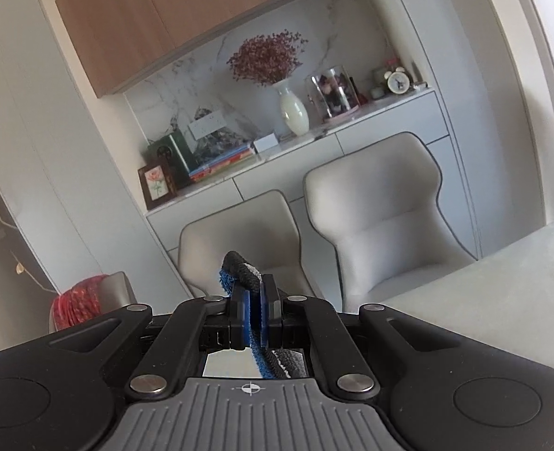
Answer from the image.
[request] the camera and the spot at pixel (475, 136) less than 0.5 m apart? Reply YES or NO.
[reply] NO
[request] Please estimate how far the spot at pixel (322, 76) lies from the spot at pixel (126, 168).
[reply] 87.9 cm
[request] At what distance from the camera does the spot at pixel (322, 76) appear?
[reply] 129.4 cm
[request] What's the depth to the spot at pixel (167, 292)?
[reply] 148.4 cm
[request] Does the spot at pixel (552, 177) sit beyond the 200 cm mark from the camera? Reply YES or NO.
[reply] NO
